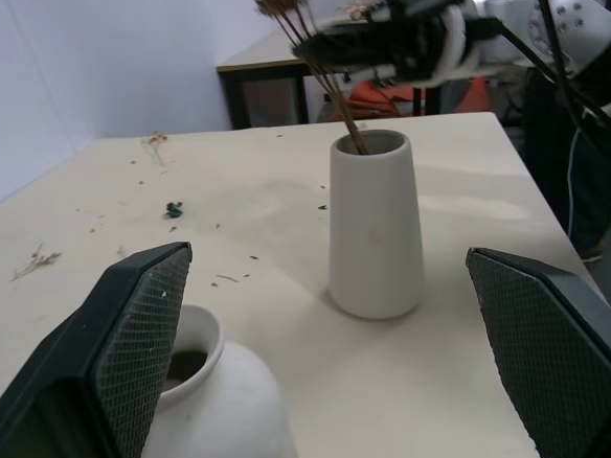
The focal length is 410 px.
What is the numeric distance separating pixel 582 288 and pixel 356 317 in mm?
281

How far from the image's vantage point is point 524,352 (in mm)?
78

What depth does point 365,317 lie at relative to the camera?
33.0 centimetres

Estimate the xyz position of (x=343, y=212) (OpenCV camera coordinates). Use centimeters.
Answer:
(2.7, -1.2, 29.7)

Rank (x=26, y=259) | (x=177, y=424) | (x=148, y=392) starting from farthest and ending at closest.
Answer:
1. (x=26, y=259)
2. (x=177, y=424)
3. (x=148, y=392)

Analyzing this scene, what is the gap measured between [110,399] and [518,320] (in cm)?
7.4

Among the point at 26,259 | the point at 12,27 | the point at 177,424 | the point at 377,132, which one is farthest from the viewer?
the point at 12,27

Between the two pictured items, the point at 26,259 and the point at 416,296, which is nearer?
the point at 416,296

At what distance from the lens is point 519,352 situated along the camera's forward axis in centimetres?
8.0

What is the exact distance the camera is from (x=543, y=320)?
7.2cm

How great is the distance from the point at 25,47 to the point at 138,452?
2.768 feet

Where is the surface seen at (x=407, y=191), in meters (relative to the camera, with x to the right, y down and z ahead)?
(0.072, -0.026, 0.292)

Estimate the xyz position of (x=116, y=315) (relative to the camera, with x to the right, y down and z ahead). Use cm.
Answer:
(-3.0, 1.4, 6.5)

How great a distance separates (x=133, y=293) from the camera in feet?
0.230

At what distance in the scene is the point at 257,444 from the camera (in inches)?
6.24

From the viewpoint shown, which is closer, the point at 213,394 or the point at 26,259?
the point at 213,394

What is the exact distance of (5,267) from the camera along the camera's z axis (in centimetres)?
47.5

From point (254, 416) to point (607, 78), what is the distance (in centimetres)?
35.4

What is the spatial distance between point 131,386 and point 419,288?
29.0cm

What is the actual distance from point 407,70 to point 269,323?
22.8 centimetres

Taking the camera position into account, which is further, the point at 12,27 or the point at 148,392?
the point at 12,27

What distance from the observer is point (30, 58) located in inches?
27.63

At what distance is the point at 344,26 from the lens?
270 millimetres
